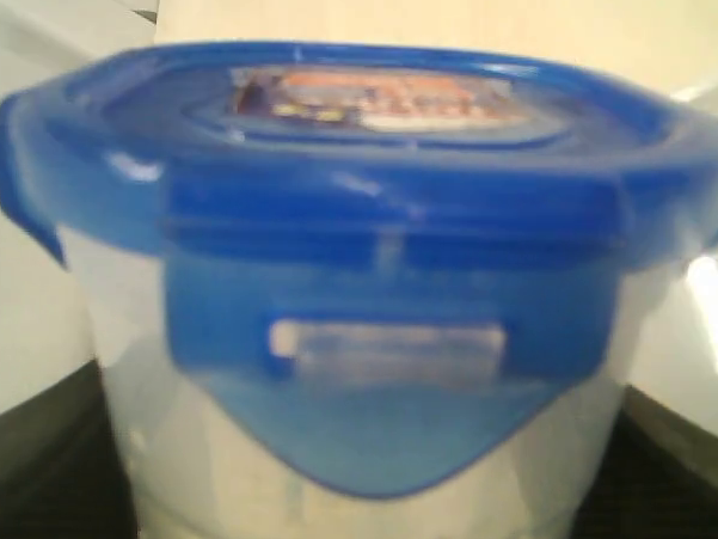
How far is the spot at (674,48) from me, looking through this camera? 22.0 cm.
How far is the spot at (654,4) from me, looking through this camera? 23.2 cm.
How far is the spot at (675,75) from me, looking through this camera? 21.7 cm.
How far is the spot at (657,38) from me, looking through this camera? 22.6 cm.
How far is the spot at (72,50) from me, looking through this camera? 59.7 cm.
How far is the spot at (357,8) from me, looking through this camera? 38.6 cm.
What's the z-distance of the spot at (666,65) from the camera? 22.1 cm.
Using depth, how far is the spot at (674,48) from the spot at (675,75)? 1.2 cm.
